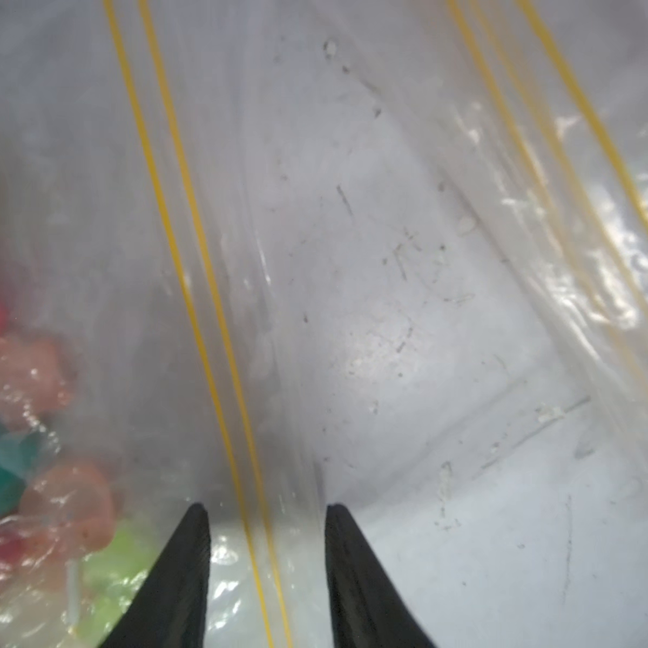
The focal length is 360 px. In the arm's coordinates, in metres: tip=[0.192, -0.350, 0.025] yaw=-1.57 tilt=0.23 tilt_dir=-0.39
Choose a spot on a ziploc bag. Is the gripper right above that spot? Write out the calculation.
Ziploc bag: pixel (24, 383)
Spot straight below the gripper: (271, 506)
Offset right in the image ≈ -0.056 m
Offset up in the image ≈ 0.039 m
Image right, in the arm's axes = (cos(yaw), sin(yaw)) = (cos(-1.57), sin(-1.57)) = (0.001, -1.000)
Image up, in the arm's axes = (-sin(yaw), cos(yaw)) = (1.000, 0.001)
Move = offset right × image right + offset up × image up = -0.056 × (0.001, -1.000) + 0.039 × (1.000, 0.001) = (0.039, 0.056) m
New position = tip + move = (0.192, -0.350) + (0.039, 0.056) = (0.231, -0.294) m
Distance to move = √(0.039² + 0.056²) = 0.068 m
Lined up (within 0.02 m)? 0.068 ≥ 0.02, so no
